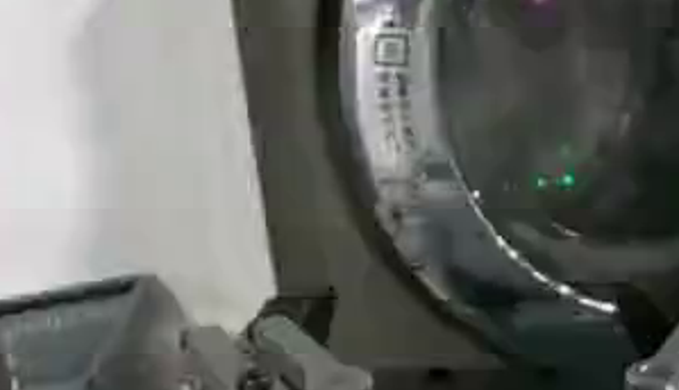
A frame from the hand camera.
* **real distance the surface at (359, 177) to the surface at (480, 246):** 106mm
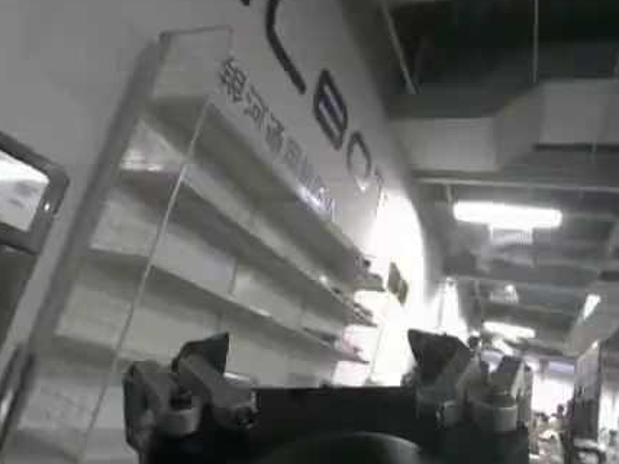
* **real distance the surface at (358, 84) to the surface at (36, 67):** 2966mm
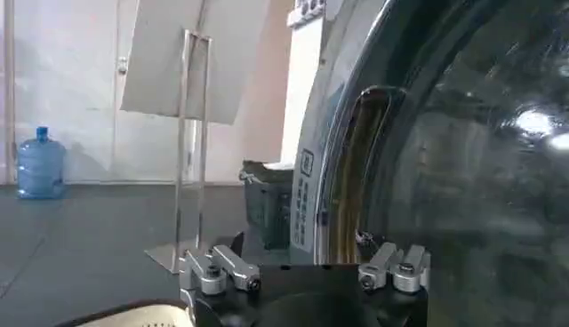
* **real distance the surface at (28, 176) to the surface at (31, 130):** 286mm
